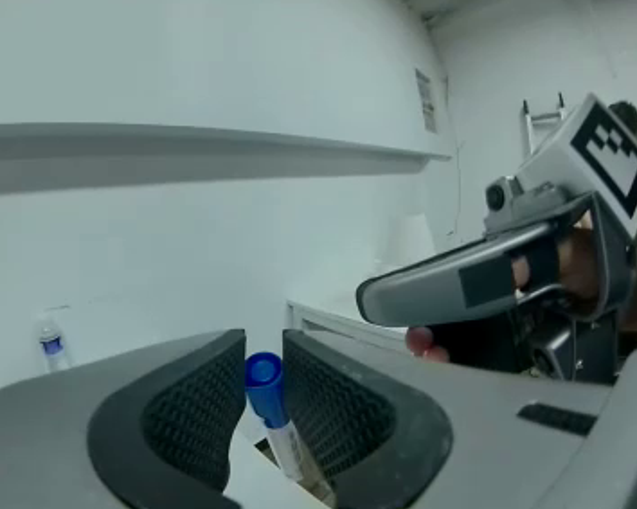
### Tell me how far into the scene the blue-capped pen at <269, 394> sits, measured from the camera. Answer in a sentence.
The camera sees the blue-capped pen at <269, 394> at a depth of 0.4 ft.

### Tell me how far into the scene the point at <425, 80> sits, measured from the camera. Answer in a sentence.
The camera sees the point at <425, 80> at a depth of 6.2 ft.

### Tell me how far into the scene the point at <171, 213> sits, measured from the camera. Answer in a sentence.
The camera sees the point at <171, 213> at a depth of 2.2 ft.

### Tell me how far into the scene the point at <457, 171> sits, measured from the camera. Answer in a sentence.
The camera sees the point at <457, 171> at a depth of 8.3 ft.

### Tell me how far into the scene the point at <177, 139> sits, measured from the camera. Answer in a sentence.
The camera sees the point at <177, 139> at a depth of 2.1 ft.

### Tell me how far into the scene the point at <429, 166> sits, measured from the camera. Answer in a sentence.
The camera sees the point at <429, 166> at a depth of 6.8 ft.

